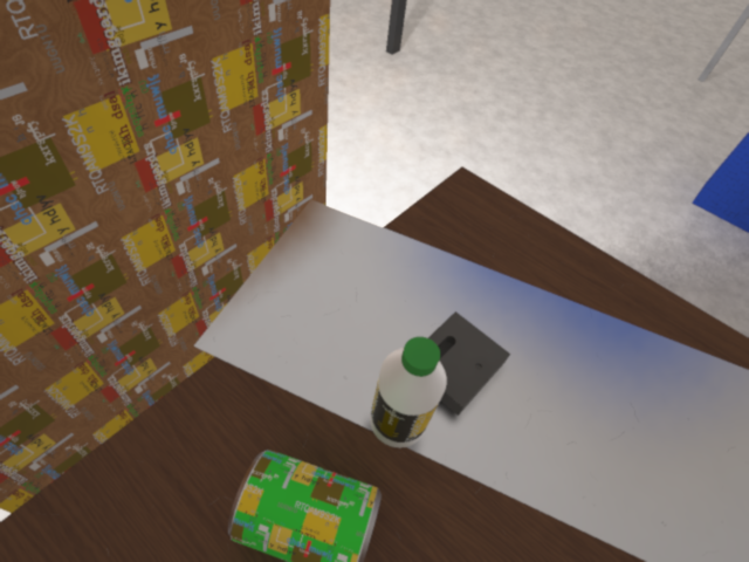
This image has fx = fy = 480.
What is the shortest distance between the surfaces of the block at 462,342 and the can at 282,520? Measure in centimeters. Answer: 12.4 cm
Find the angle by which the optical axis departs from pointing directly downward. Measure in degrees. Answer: 38 deg
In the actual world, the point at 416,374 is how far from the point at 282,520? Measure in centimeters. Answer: 15.2 cm
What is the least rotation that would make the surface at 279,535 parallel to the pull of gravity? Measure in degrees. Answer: 45 deg
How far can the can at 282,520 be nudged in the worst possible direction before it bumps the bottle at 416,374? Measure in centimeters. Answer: 5.3 cm
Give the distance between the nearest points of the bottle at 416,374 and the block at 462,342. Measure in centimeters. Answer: 1.9 cm
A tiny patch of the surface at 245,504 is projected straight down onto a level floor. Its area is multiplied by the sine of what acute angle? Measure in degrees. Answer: 67 deg
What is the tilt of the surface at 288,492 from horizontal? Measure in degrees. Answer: 5 deg
